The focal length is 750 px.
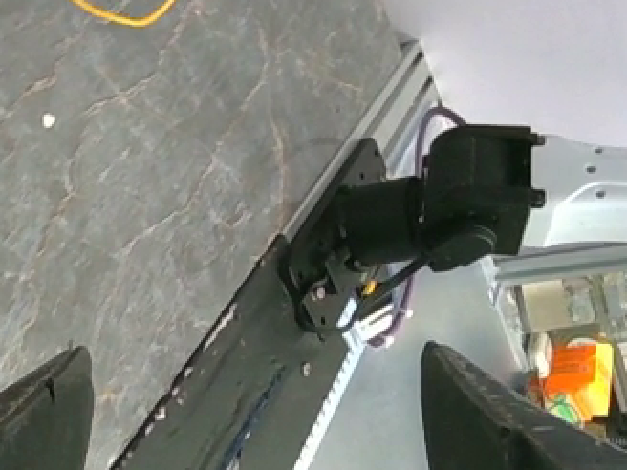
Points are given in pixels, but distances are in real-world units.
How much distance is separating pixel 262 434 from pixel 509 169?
0.758 ft

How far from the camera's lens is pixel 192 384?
16.21 inches

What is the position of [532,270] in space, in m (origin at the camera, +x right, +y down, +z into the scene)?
(0.256, 0.042, 0.900)

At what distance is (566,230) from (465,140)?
0.287 feet

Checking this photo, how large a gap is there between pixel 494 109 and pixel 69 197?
0.58 m

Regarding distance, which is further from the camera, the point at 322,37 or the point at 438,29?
the point at 438,29

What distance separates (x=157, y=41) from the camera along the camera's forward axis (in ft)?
1.43

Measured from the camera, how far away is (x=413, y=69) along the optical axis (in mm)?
788

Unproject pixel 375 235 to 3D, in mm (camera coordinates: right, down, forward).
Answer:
(44, 1, 545)

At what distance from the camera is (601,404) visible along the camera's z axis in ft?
3.41

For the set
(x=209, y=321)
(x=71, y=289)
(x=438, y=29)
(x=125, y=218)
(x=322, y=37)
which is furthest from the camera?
(x=438, y=29)

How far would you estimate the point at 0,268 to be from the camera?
316 mm

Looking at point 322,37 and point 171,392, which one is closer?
point 171,392

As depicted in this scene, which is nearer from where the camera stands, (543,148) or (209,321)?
(209,321)

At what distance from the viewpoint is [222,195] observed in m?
0.47

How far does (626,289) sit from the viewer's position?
36.53 inches

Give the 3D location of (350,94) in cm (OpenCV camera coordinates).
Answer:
(3.1, -12.0, 65.2)

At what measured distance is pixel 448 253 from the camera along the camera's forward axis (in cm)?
51.1

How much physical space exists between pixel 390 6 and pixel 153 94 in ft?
1.39

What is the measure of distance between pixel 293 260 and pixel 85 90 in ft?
0.62

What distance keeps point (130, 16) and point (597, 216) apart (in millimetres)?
309

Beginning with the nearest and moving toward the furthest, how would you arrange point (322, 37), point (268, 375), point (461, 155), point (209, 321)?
point (209, 321) < point (268, 375) < point (461, 155) < point (322, 37)

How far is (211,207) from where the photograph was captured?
45.5 centimetres
